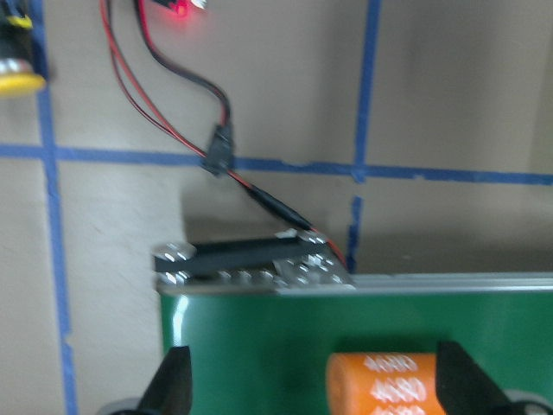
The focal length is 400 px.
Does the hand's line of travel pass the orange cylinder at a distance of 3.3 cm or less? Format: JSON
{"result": false}
